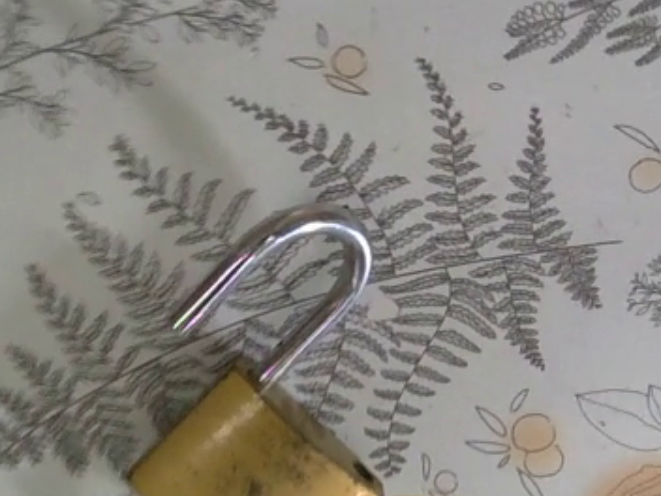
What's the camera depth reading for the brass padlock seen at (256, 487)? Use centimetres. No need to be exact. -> Looking through the camera, the brass padlock seen at (256, 487) is about 17 cm away.
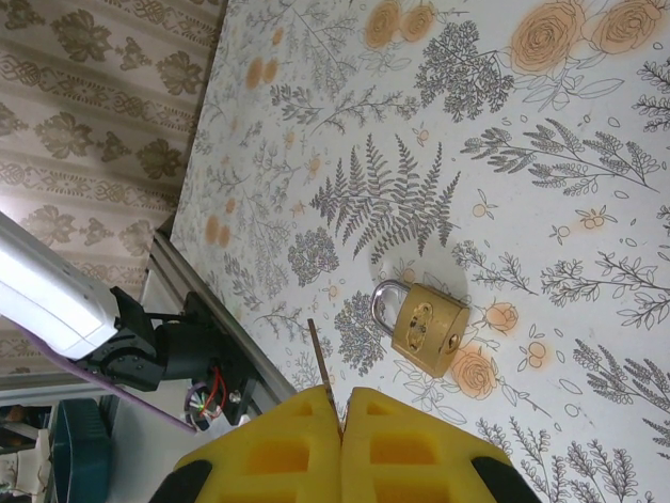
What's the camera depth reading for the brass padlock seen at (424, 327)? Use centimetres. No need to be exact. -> Looking through the camera, the brass padlock seen at (424, 327) is about 26 cm away.
